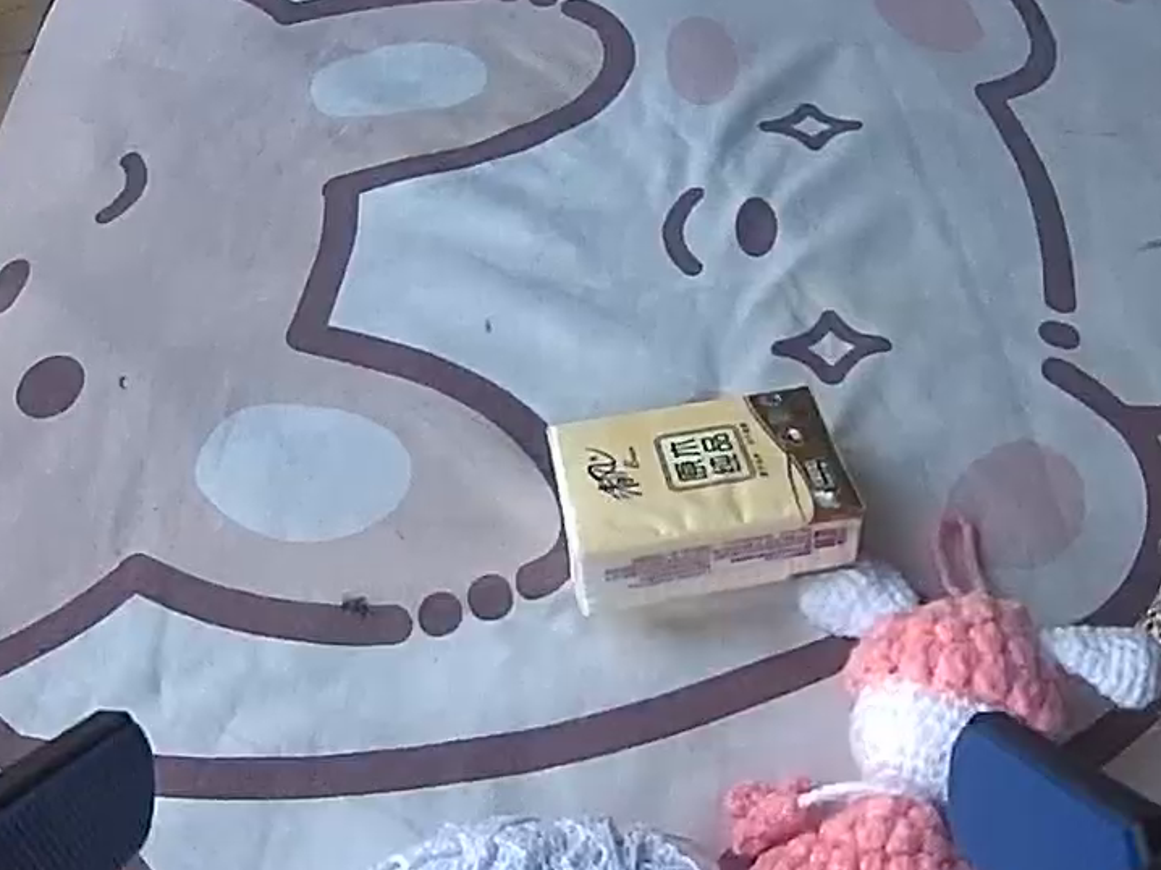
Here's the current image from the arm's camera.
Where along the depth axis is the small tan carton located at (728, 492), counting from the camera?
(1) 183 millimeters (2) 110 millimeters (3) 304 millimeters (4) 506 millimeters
(3)
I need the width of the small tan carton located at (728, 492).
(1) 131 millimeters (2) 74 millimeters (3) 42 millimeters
(2)
